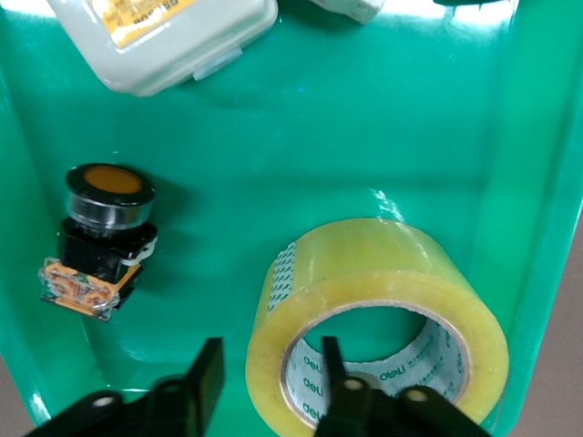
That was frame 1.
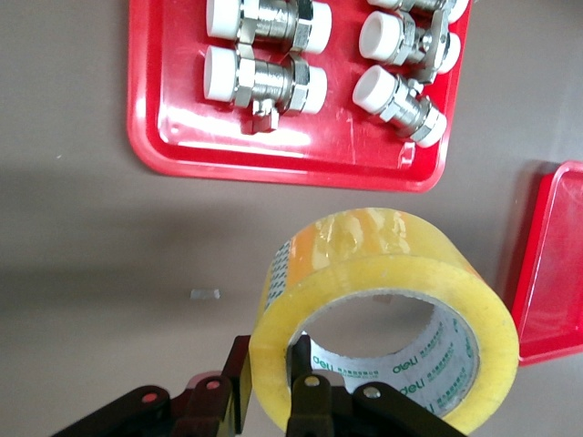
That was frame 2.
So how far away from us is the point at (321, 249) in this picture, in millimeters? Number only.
144
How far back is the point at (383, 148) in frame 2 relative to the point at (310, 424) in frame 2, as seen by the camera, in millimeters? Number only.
314
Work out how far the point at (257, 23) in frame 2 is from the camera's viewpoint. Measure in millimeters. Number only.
275
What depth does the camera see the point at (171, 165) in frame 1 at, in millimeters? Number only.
162
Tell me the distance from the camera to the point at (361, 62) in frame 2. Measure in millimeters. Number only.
369
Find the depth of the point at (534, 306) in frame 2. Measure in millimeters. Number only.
584
